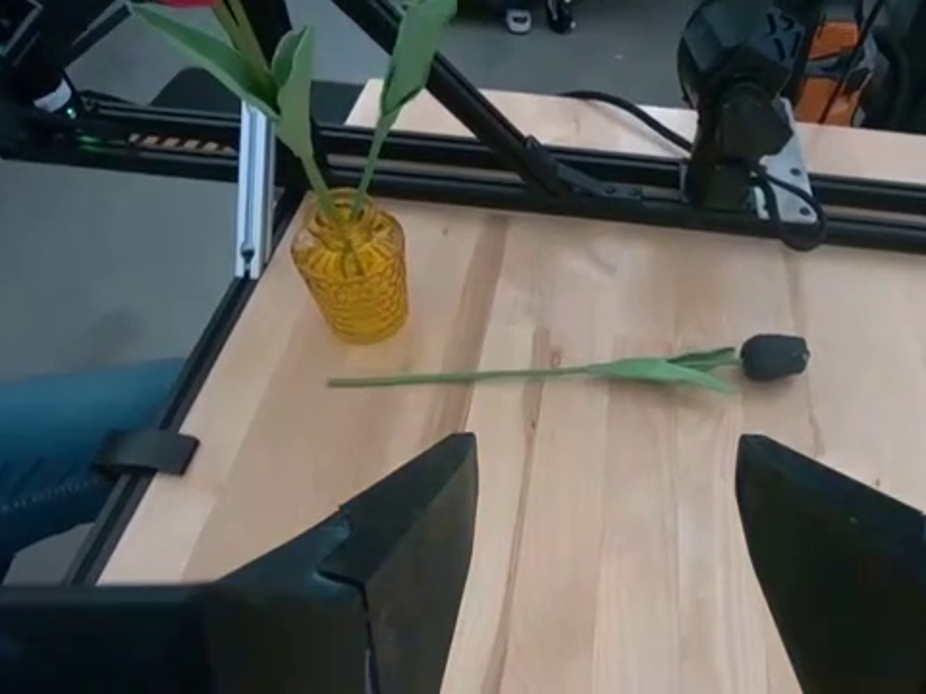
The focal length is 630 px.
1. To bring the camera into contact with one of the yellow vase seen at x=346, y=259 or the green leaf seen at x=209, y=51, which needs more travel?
the yellow vase
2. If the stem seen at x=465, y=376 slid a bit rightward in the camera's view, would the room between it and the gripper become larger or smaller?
smaller
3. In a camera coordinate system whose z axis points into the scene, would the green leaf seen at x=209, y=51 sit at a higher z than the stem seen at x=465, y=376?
no
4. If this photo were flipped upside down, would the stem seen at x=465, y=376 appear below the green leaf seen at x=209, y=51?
no
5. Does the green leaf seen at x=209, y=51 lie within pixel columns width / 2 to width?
no
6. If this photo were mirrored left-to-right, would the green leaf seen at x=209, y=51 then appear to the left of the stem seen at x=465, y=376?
no
